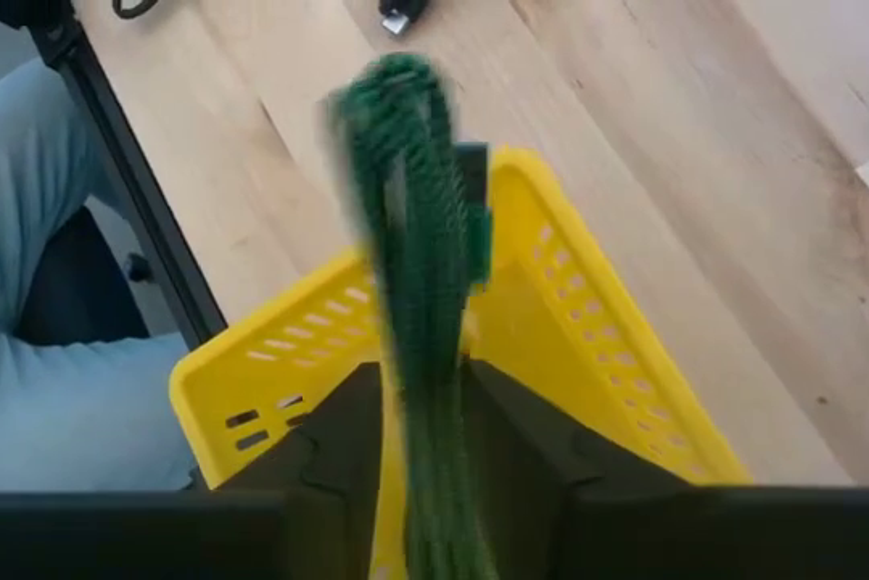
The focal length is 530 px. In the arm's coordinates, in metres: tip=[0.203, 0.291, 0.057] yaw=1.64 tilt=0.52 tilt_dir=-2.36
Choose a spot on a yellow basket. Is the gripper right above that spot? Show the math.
Yellow basket: at (557, 327)
Spot straight below the gripper: (426, 383)
Error right in the picture ≈ 0.025 m
Error up in the picture ≈ 0.009 m
Picture right, in the arm's axes = (cos(yaw), sin(yaw)) = (cos(1.64), sin(1.64)) = (-0.069, 0.998)
Picture up, in the arm's axes = (-sin(yaw), cos(yaw)) = (-0.998, -0.069)
Move = error right * picture right + error up * picture up = 0.025 * (-0.069, 0.998) + 0.009 * (-0.998, -0.069) = (-0.011, 0.024) m
Goal = tip + move = (0.203, 0.291) + (-0.011, 0.024) = (0.192, 0.315) m
Distance to move = sqrt((-0.011)^2 + 0.024^2) = 0.026 m
Lined up (within 0.02 m)? 0.026 >= 0.02, so no
